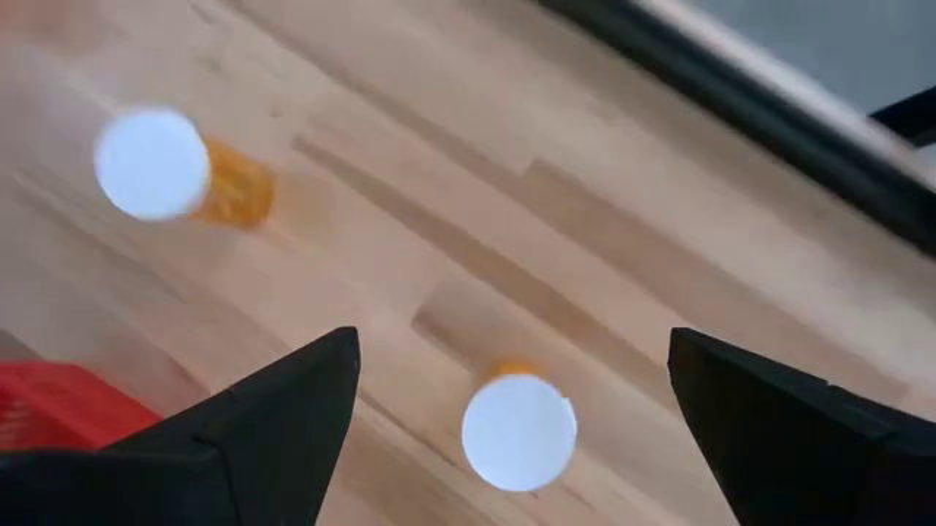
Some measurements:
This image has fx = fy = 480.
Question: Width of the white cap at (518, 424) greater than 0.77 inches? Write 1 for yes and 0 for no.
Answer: 1

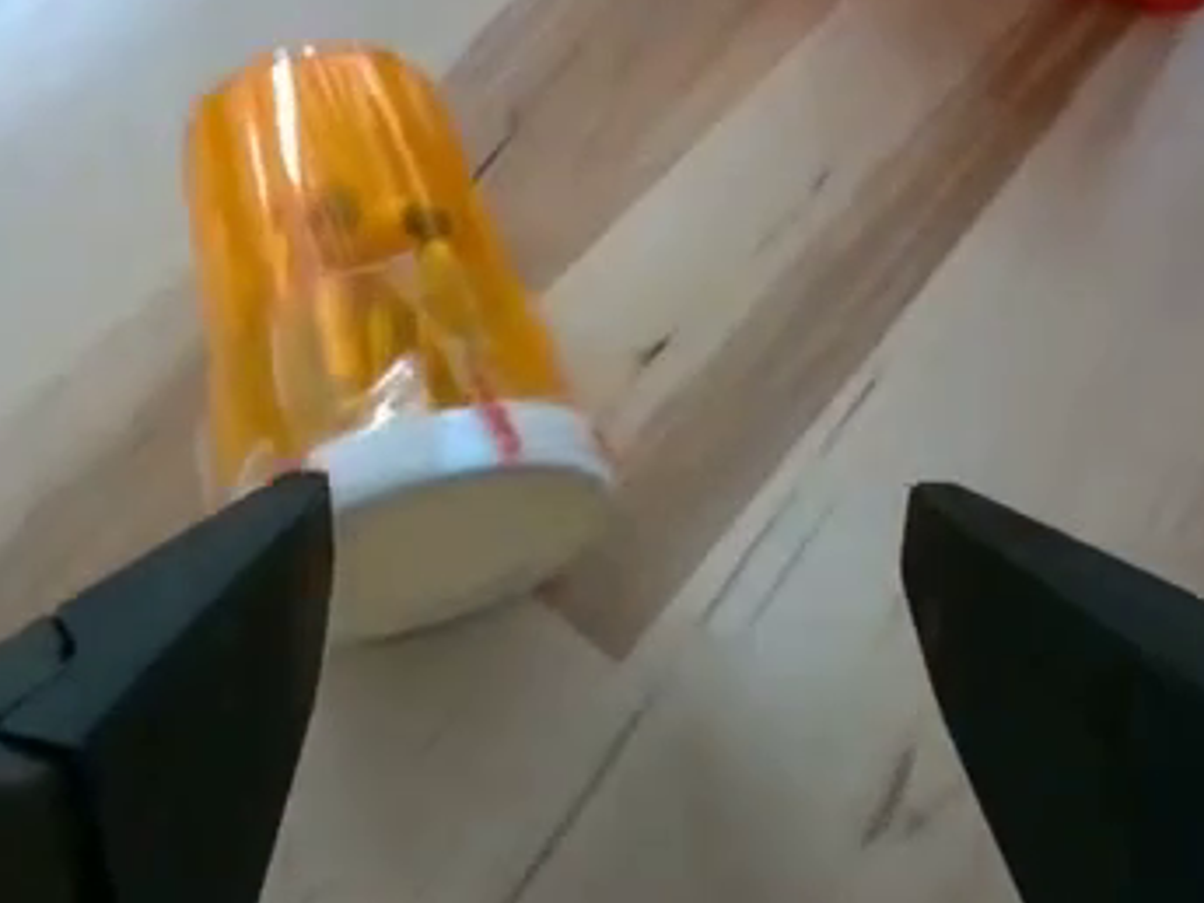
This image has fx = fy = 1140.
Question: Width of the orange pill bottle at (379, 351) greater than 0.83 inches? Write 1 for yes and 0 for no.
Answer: 1

